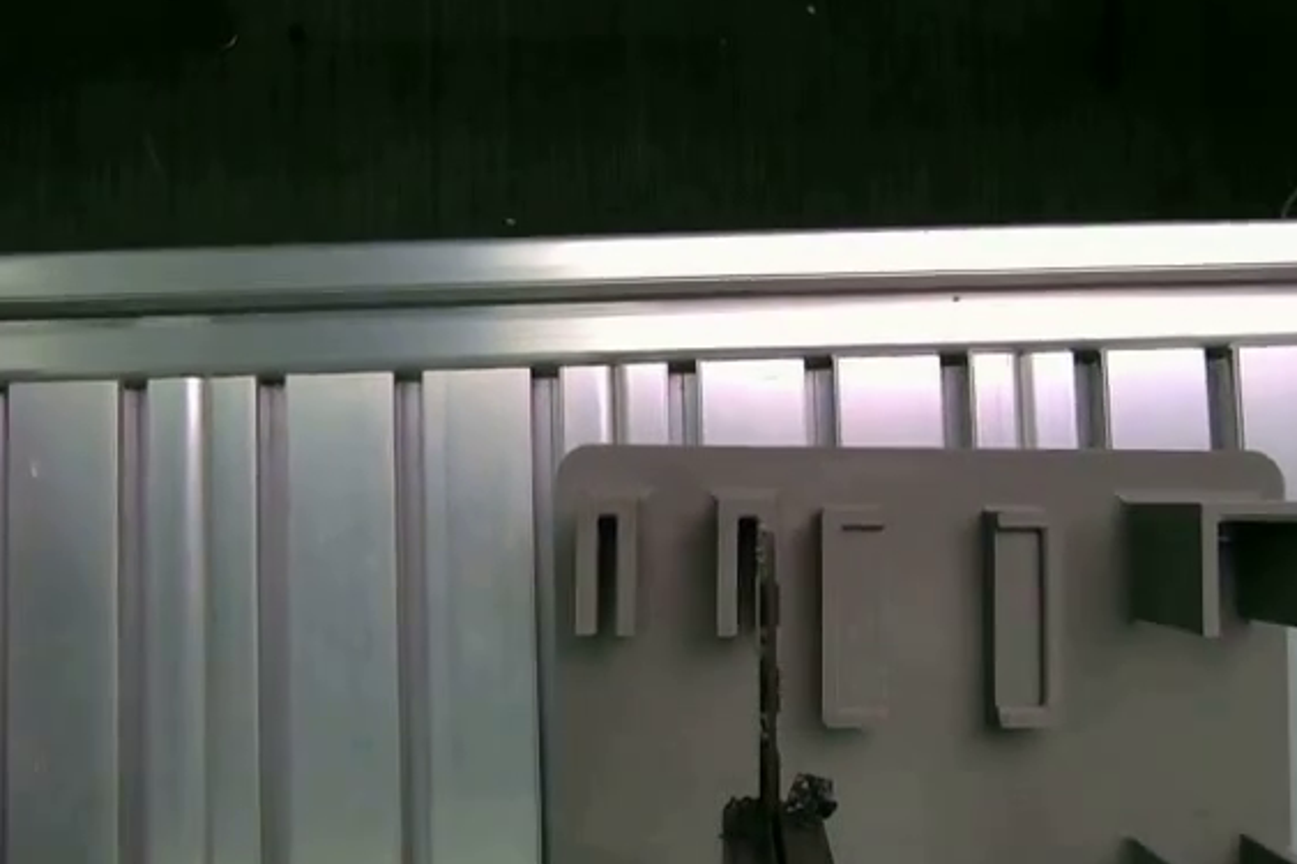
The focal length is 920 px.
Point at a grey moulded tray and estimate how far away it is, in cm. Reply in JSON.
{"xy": [1033, 646], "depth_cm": 24.6}
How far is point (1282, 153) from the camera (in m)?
1.117
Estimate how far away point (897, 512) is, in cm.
25.6
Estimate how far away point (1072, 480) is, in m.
0.258
